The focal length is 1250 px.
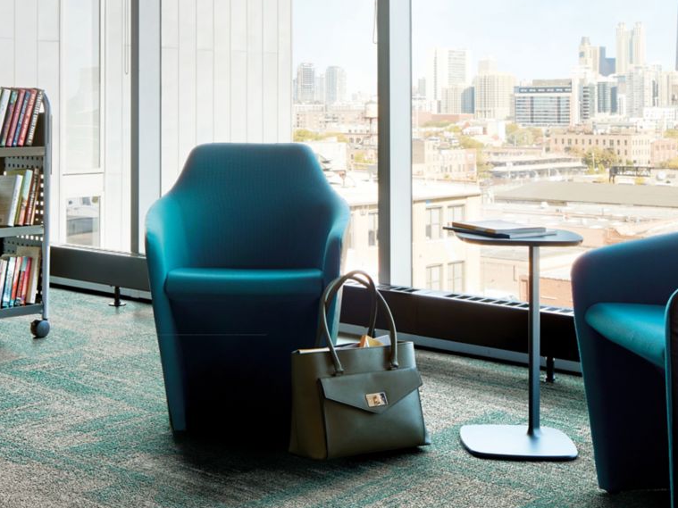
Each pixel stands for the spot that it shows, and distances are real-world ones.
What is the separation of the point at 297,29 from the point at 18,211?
1513 millimetres

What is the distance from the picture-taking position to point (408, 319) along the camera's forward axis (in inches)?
196

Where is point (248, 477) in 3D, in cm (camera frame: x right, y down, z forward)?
(-23, 56, 312)

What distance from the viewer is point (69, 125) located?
6952 millimetres

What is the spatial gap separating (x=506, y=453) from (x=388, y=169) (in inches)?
78.4

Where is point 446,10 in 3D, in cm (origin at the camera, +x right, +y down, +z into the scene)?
(42, -98, 510)

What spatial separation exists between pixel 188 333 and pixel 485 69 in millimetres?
2061

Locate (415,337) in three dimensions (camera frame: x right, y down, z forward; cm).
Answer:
(30, 33, 500)

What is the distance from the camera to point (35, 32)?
7149mm

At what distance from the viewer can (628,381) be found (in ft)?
10.2

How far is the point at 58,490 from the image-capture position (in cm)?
293

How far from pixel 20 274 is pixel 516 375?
2.03m

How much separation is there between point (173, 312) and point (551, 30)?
2106mm

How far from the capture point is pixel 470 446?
345 centimetres

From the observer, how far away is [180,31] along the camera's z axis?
21.5ft

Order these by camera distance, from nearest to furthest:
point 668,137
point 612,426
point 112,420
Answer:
point 612,426 → point 112,420 → point 668,137

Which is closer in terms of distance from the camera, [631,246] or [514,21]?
[631,246]

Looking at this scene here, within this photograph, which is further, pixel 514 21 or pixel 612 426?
pixel 514 21

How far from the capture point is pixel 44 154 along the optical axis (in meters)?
5.06

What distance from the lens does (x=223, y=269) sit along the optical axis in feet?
12.7

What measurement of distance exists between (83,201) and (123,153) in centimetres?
41

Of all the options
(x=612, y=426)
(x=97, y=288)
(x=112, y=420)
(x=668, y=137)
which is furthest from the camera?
(x=97, y=288)

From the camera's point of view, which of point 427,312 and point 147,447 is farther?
point 427,312
